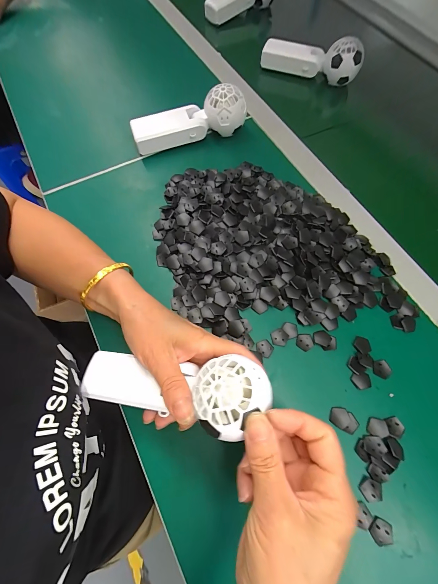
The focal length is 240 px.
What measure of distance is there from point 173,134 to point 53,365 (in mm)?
338

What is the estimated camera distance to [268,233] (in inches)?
12.45

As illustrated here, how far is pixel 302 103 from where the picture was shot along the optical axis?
517mm

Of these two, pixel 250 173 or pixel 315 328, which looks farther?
pixel 250 173

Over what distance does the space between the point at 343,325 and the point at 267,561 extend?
0.710ft

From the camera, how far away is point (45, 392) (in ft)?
0.55

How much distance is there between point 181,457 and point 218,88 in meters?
0.47

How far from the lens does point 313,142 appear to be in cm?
44.9

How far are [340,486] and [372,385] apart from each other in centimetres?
14.2

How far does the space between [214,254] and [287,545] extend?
0.26 meters

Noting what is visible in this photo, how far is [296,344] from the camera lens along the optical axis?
0.27 metres

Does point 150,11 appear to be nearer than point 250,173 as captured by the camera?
No

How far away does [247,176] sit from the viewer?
350 mm

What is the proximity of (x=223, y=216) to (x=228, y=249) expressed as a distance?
0.05 meters

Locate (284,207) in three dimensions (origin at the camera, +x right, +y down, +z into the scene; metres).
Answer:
(0.088, -0.114, 0.330)

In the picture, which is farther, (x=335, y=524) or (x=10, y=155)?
(x=10, y=155)

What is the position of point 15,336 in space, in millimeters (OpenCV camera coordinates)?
(-139, 30, 168)

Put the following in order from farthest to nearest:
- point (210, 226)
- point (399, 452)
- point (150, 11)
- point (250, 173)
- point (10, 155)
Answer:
point (10, 155)
point (150, 11)
point (250, 173)
point (210, 226)
point (399, 452)

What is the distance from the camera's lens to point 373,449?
0.762 ft

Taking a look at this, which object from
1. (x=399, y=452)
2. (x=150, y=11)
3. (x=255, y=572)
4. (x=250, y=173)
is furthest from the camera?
(x=150, y=11)

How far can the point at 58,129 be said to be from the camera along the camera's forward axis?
59.3cm

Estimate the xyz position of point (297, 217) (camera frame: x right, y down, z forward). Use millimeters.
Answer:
(101, -96, 317)

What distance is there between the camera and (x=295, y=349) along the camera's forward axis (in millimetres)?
272
